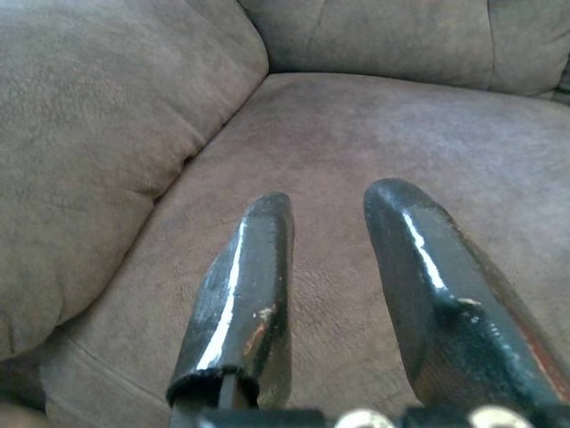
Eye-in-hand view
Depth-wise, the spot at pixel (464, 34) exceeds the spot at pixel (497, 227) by 9.2 inches.
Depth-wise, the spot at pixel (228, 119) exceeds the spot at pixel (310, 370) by 7.9 inches.
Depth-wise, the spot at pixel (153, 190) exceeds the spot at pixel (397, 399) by 3.0 inches.
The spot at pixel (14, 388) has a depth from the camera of 10.3 inches.
